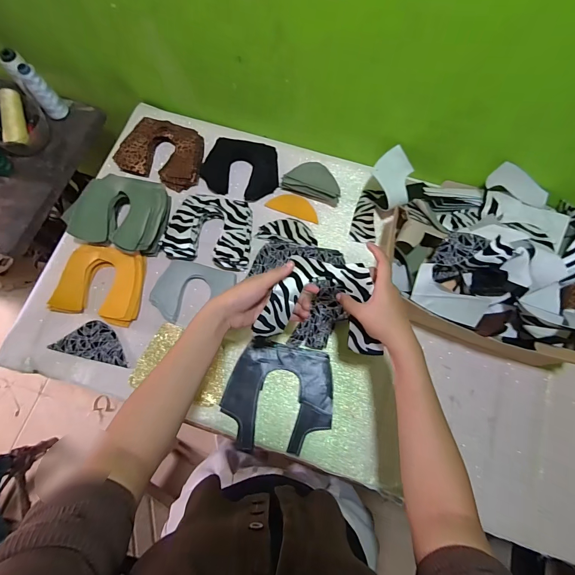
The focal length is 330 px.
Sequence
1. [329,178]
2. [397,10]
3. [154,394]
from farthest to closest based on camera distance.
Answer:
[329,178] → [397,10] → [154,394]

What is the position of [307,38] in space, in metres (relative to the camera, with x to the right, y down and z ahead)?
(0.031, -0.385, 0.509)

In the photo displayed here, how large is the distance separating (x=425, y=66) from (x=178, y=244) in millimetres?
500

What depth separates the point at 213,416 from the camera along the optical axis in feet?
1.851

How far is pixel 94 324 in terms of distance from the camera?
610mm

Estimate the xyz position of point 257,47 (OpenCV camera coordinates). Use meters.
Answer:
(-0.051, -0.403, 0.553)

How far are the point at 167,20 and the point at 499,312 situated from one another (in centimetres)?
73.6

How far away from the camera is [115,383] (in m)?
0.593

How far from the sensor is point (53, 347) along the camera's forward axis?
590 mm

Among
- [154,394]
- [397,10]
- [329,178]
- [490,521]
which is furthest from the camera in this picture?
[329,178]

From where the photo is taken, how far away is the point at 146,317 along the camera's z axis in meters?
0.626

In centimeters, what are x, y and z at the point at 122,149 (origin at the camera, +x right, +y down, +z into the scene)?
(-34.1, -28.5, 68.2)

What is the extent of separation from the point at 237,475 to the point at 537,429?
510 mm

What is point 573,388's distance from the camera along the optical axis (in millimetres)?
569

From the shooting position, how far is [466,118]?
0.553m

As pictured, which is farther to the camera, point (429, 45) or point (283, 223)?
point (283, 223)

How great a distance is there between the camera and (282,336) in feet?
1.987

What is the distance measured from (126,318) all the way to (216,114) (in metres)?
0.485

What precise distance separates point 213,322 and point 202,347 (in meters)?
0.034

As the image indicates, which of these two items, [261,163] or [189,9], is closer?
[189,9]

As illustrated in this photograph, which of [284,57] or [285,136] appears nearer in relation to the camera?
[284,57]

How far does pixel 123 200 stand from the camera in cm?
64.4

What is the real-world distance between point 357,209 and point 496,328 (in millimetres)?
332
